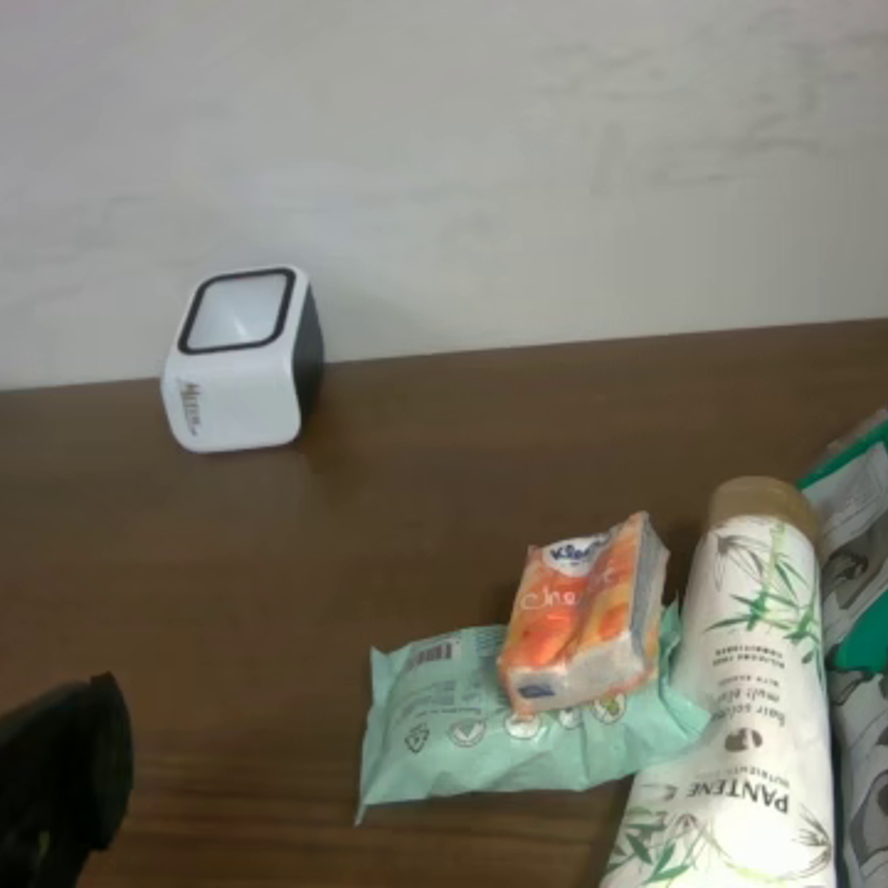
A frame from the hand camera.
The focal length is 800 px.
Q: How far in front of the end effector tip, along its axis, is the pale green wipes pack seen at column 447, row 741 (inches)? Leave out the unit.
A: 5.0
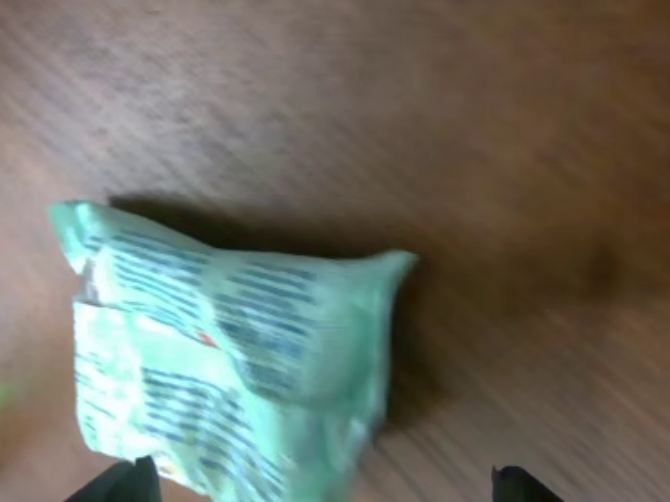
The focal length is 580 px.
Q: How far in front of the end effector tip, along its axis, is the pale green wipes pack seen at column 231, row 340 (inches)? Leave out the unit.
A: 1.9
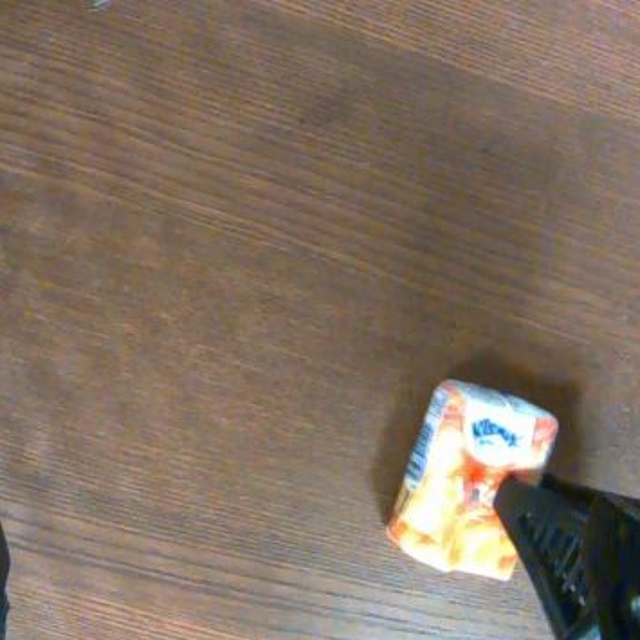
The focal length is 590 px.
Q: How far in front of the end effector tip, along its axis, is the small orange tissue pack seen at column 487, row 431 (inches)? Leave out the unit.
A: 5.2
